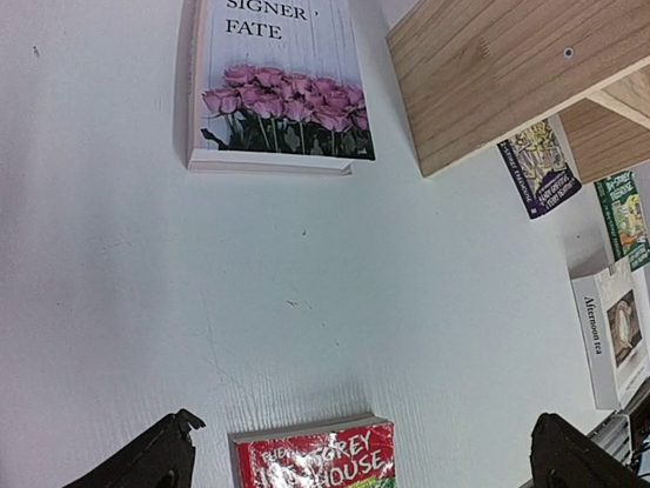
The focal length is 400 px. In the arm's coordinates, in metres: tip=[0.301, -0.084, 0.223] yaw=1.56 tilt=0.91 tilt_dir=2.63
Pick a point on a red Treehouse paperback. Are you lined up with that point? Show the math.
Red Treehouse paperback: at (317, 479)
Going straight down, the gripper lands at: (209, 385)
Error right in the image ≈ 0.083 m
Error up in the image ≈ -0.074 m
Image right, in the arm's axes = (cos(yaw), sin(yaw)) = (cos(1.56), sin(1.56)) = (0.011, 1.000)
Image up, in the arm's axes = (-sin(yaw), cos(yaw)) = (-1.000, 0.011)
Move = error right · image right + error up · image up = 0.083 · (0.011, 1.000) + (-0.074) · (-1.000, 0.011) = (0.075, 0.082) m
Goal = tip + move = (0.301, -0.084) + (0.075, 0.082) = (0.376, -0.002) m
Length of the move = √(0.075² + 0.082²) = 0.111 m
Lined up (within 0.02 m)? 0.111 ≥ 0.02, so no
